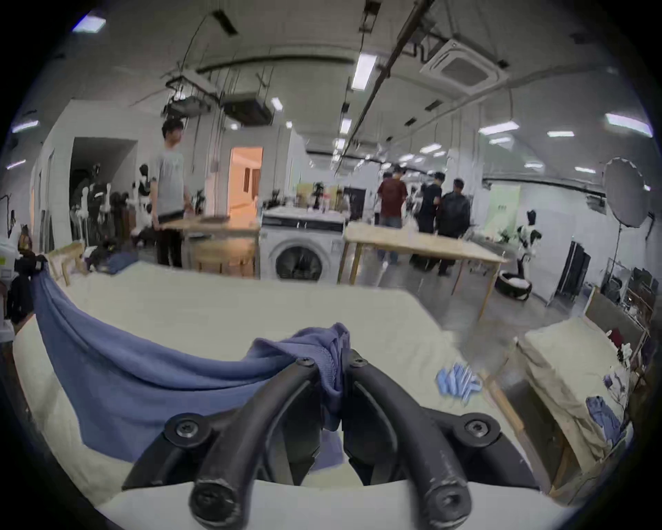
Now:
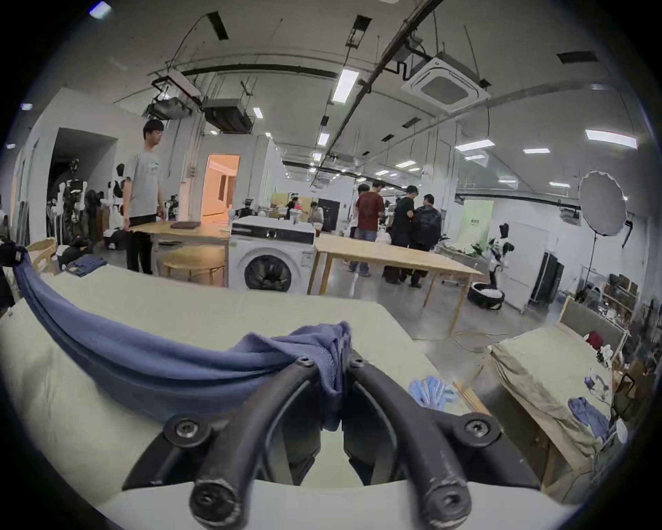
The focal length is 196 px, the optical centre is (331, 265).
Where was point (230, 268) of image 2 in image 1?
[261, 259]
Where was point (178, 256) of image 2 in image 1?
[208, 249]
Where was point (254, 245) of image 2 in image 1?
[284, 236]
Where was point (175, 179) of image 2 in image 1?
[199, 175]
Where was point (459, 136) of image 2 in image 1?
[483, 119]
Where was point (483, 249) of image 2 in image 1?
[511, 236]
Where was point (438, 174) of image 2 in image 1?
[463, 158]
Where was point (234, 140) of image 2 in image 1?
[255, 132]
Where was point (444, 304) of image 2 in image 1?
[472, 293]
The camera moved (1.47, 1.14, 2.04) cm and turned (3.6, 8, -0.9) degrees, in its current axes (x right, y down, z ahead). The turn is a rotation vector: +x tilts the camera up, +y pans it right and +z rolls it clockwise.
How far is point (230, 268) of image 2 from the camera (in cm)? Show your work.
Same point in image 1: (261, 259)
Lens distortion: too large to triangulate
Depth by eye ≈ 127.4 cm
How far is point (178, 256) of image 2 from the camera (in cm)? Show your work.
Same point in image 1: (208, 249)
Lens distortion: too large to triangulate
Depth by eye ≈ 145.8 cm
